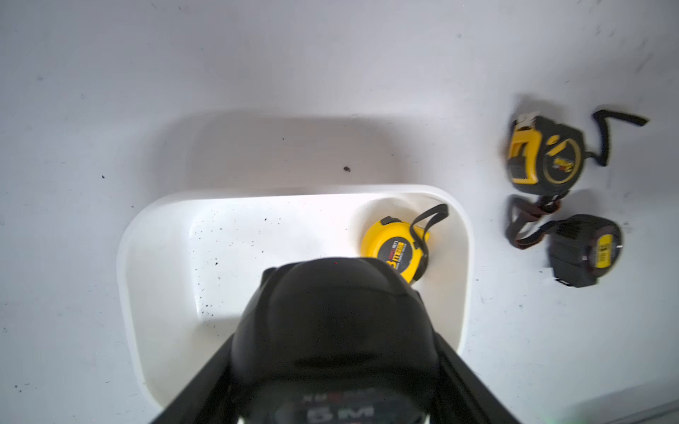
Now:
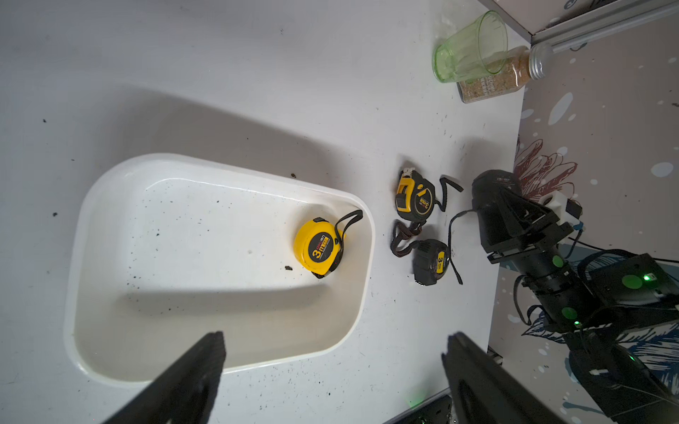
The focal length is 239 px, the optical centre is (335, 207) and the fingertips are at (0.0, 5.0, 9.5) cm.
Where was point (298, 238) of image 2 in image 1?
[364, 247]
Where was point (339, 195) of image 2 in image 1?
[409, 190]
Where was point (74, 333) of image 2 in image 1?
[145, 381]
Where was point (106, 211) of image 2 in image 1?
[148, 259]
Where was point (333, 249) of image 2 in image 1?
[413, 256]
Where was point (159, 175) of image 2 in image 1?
[202, 204]
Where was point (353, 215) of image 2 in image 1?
[434, 213]
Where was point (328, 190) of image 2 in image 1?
[391, 188]
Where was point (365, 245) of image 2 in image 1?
[459, 246]
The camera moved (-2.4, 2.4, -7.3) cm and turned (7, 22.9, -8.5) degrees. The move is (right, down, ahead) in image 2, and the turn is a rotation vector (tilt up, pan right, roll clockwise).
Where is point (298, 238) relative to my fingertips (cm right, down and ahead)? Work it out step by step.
Match in image 1: (364, 247)
Lens distortion: small
With the camera's turn undone = (364, 247) rotated by (-7, -22.9, 8.5) degrees = (257, 277)
Disparity in x = 257 − 298 = -41 px
Pixels from centre = 257 − 335 = -78 px
Depth = (focal length × move right − pixels from centre × move ahead) / disparity = (239 × (-2.4) − (-78) × (-7.3)) / (-41) = (-573.6 − 569.4) / (-41) = -1143 / (-41) = 27.9 cm
Right of the camera ≈ -4.3 cm
Down from the camera ≈ 3.4 cm
Offset = (right, down, depth) − fingertips = (-4.3, 3.4, 27.9) − (0.0, 5.0, 9.5) = (-4.3, -1.6, 18.4) cm
Between the fingers? no
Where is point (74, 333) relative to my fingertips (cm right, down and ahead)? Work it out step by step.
Match in image 1: (145, 381)
Lens distortion: small
With the camera's turn undone = (145, 381) rotated by (-7, -22.9, 8.5) degrees = (-234, 523)
Disparity in x = -234 − 74 = -308 px
Pixels from centre = -234 − 335 = -569 px
Depth = (focal length × move right − pixels from centre × move ahead) / disparity = (239 × (-2.4) − (-569) × (-7.3)) / (-308) = (-573.6 − 4153.7) / (-308) = -4727.3 / (-308) = 15.3 cm
Right of the camera ≈ -16.8 cm
Down from the camera ≈ 7.6 cm
Offset = (right, down, depth) − fingertips = (-16.8, 7.6, 15.3) − (0.0, 5.0, 9.5) = (-16.8, 2.6, 5.8) cm
Between the fingers? no
